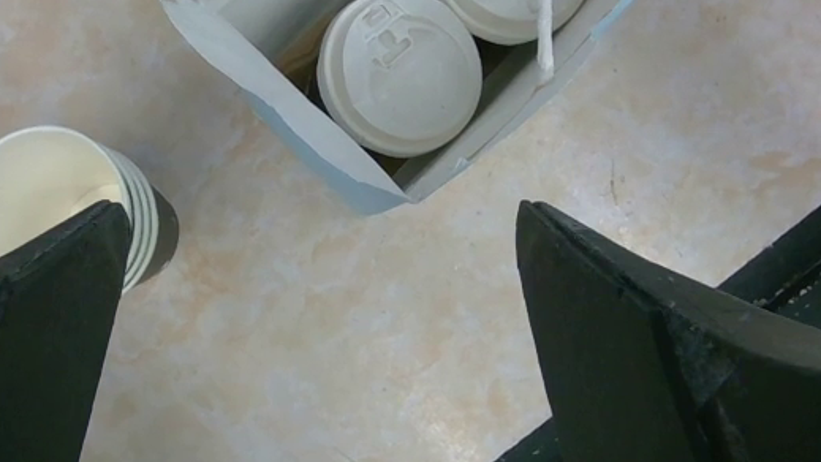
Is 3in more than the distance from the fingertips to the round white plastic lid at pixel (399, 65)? No
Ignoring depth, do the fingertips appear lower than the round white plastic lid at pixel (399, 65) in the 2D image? Yes
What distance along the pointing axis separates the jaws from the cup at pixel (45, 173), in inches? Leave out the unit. 5.6
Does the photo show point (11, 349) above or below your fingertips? Below
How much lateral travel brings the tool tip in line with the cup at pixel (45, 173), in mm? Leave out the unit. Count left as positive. 152
